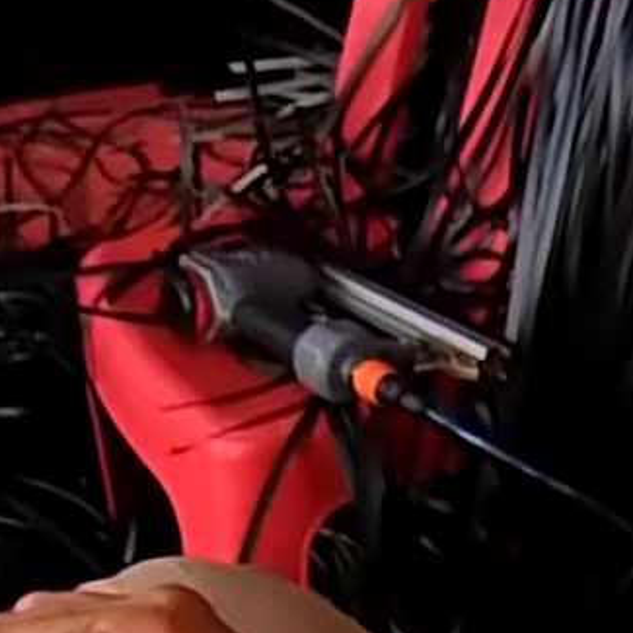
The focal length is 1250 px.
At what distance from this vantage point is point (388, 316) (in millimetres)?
924

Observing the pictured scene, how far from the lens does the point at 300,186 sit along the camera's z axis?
3.626ft

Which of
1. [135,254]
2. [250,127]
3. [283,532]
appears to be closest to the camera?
[283,532]

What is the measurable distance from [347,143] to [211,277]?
236 mm

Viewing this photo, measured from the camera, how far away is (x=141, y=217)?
1854 millimetres

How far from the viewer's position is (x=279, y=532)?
866mm

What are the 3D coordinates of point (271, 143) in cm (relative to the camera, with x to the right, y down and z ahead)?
(-4.3, -16.7, 126.3)

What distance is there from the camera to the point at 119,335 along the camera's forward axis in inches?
37.57

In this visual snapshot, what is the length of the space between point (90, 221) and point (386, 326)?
3.491 ft

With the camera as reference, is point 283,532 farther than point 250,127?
No

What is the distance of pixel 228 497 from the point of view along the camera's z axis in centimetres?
84.0

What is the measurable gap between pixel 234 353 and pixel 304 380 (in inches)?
3.56

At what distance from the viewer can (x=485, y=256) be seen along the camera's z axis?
3.522ft

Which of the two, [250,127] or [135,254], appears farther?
[250,127]

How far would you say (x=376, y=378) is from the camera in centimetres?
81.2

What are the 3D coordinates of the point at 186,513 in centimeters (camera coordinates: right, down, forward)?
(-8.8, 13.3, 84.1)

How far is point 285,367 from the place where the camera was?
37.00 inches

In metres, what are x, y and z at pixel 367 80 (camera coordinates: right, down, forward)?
(0.044, -0.197, 1.090)

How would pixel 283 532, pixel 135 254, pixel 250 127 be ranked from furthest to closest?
1. pixel 250 127
2. pixel 135 254
3. pixel 283 532

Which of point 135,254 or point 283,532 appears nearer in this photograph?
point 283,532

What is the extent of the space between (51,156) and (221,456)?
1405 mm

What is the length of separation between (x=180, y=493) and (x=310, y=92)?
0.529 m

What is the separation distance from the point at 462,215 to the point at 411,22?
15.7cm
